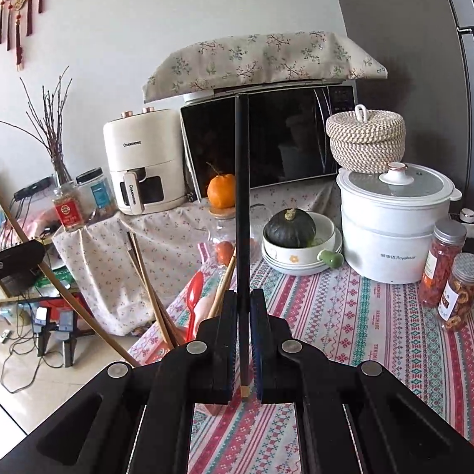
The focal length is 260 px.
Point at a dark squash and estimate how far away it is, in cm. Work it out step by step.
Position in the image: (290, 229)
Edges: (264, 228), (315, 228)
Apparent size = 315 − 264 = 51 px
Actual size ≈ 10.3 cm
Depth = focal length × actual size / apparent size = 260 × 10.3 / 51 = 52.5 cm
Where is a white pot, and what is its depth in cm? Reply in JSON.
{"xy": [389, 211], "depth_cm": 34.6}
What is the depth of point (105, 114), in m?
0.781
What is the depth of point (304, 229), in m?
0.483
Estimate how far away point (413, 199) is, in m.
0.324
